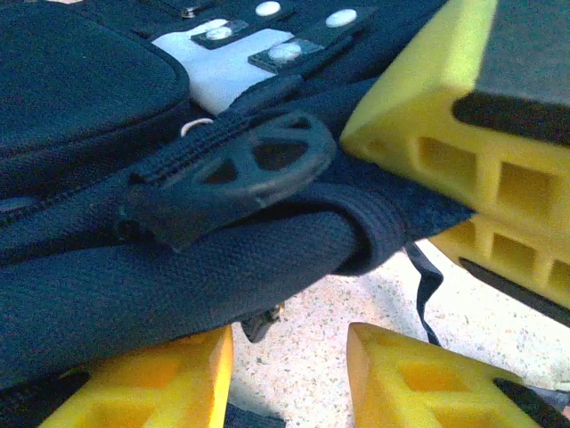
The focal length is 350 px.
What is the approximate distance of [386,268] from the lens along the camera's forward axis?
30.6 centimetres

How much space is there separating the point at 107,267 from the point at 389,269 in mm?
281

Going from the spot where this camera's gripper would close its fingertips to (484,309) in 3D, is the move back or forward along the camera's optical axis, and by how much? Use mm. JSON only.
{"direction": "forward", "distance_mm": 223}

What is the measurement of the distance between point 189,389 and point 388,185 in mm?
52

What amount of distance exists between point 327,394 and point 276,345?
49 mm

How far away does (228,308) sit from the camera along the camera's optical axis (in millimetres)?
59

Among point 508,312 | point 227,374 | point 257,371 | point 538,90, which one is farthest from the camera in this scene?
point 508,312

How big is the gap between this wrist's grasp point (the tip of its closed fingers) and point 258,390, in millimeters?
162

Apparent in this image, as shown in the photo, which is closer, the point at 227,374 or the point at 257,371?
the point at 227,374

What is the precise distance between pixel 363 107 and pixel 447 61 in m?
0.025

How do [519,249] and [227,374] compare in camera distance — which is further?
[227,374]

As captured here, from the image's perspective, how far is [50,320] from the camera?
52 mm

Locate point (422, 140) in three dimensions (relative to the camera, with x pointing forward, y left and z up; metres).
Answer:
(0.059, -0.024, 0.013)

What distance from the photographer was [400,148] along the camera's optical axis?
0.062 meters

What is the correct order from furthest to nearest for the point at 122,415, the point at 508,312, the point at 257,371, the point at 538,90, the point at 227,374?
the point at 508,312, the point at 257,371, the point at 227,374, the point at 122,415, the point at 538,90

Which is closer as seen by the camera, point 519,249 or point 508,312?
point 519,249

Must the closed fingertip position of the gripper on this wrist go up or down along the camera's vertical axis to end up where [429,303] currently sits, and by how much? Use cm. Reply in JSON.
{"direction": "down", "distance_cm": 4.4}

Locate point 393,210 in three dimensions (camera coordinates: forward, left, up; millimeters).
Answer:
(62, -19, 0)

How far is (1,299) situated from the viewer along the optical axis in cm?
5.2

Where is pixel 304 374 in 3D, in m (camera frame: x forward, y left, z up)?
(0.244, -0.014, -0.114)

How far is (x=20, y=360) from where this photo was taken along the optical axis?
2.03 inches

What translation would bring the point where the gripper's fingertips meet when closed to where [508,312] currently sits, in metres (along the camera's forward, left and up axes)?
(0.230, -0.209, -0.059)

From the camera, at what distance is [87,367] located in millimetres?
66

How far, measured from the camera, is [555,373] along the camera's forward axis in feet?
1.004

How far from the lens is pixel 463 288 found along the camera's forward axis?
321 mm

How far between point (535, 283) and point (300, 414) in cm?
21.0
